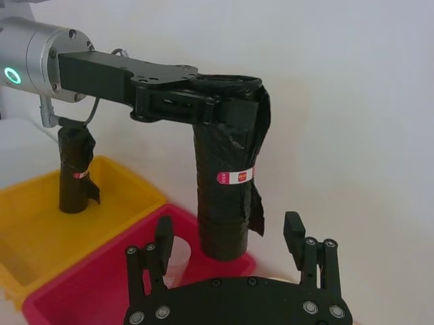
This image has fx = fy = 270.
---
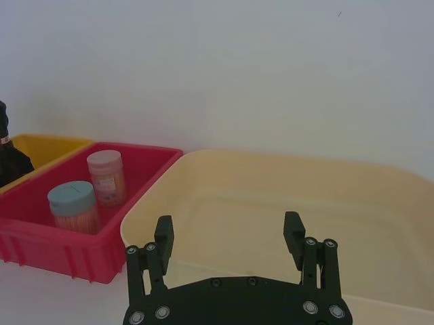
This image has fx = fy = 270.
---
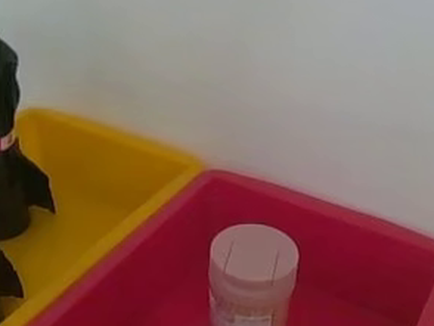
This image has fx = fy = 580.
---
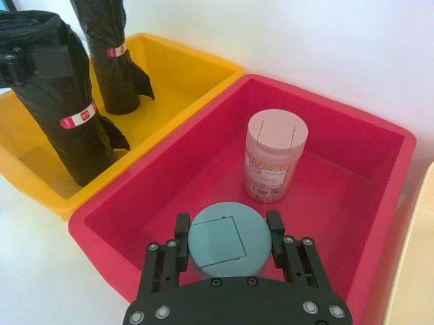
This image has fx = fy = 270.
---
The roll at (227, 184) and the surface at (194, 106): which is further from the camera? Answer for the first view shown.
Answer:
the roll at (227, 184)
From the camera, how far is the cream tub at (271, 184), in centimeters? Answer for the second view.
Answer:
about 43.2 cm
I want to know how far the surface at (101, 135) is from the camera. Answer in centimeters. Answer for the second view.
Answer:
about 51.8 cm
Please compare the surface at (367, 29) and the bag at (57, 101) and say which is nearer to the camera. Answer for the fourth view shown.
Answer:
the bag at (57, 101)
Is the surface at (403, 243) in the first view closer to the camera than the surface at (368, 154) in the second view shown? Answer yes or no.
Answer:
yes
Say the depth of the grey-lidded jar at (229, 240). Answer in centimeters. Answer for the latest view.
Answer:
about 13.9 cm
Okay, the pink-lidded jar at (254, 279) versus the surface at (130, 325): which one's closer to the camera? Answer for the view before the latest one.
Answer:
the pink-lidded jar at (254, 279)
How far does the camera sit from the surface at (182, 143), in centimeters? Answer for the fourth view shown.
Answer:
about 23.8 cm
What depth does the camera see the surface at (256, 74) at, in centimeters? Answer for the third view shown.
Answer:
about 39.4 cm
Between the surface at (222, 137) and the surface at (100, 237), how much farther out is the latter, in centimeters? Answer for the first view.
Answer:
about 26.0 cm
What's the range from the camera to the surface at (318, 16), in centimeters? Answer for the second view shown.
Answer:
about 34.4 cm
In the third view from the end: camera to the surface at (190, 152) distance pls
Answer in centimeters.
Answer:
about 43.4 cm
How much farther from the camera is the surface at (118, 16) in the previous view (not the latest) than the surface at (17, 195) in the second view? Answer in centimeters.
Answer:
8.6 cm
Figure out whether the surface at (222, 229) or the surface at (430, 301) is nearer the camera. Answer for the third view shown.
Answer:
the surface at (430, 301)
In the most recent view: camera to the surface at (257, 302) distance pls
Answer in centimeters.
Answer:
about 9.3 cm
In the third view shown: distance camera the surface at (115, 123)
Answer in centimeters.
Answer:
about 48.1 cm
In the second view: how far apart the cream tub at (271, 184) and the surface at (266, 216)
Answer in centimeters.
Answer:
about 5.6 cm
